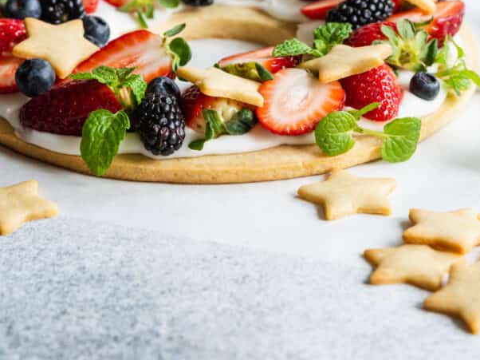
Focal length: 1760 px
Operator: distance camera the strawberry slice with white center near (133, 55)
Report lengths in inches. Digits only.
Robot: 28.4
Operator: I'm curious how long the strawberry slice with white center near (133, 55) is. Report lengths in inches. Digits only.
Robot: 1.5
Operator: Check the length of the mint sprig near (348, 125). Report lengths in inches. Digits only.
Robot: 1.6
Operator: How far is the green leafy garnish near (117, 82) from where the picture was taken? Report lengths in inches. Digits only.
Robot: 27.2
